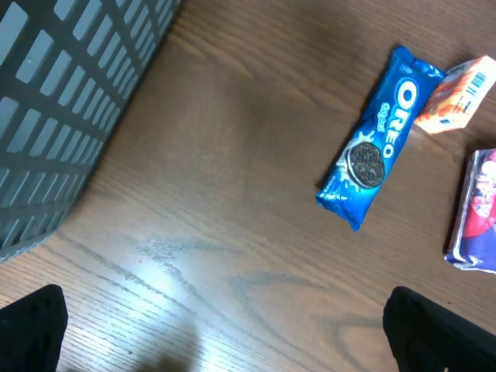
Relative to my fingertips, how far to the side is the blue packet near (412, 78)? right: 199 mm
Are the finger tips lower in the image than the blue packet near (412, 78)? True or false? true
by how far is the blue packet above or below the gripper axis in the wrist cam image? up: 20 mm
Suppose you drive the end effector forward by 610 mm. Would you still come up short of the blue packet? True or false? false
